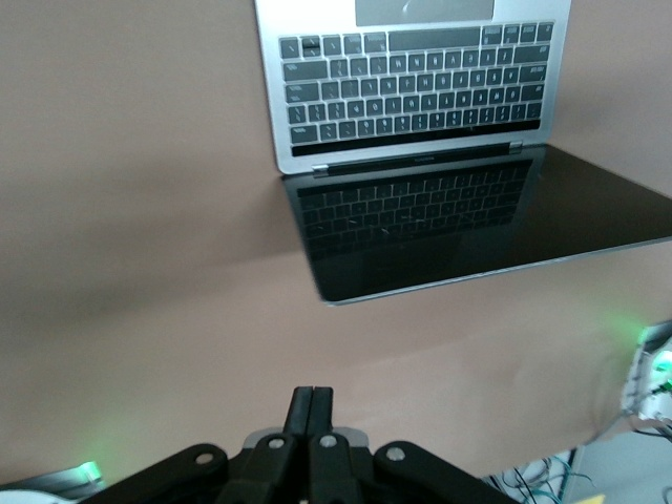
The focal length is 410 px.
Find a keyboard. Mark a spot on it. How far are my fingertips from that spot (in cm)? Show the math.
Where the fingertips would meet: pixel (313, 410), depth ~ 16.4 cm
Keyboard: pixel (381, 88), depth ~ 38.5 cm
Forward = object depth - fingertip depth = 38.5 - 16.4 = 22.1 cm
Right of the fingertips ~ 5.1 cm
Down from the fingertips ~ -22.2 cm
Distance = sqrt(forward**2 + right**2 + down**2) = sqrt(22.1**2 + 5.1**2 + (-22.2)**2) = 31.7 cm
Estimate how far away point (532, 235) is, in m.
0.280
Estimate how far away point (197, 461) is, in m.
0.106
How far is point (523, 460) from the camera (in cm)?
72.8
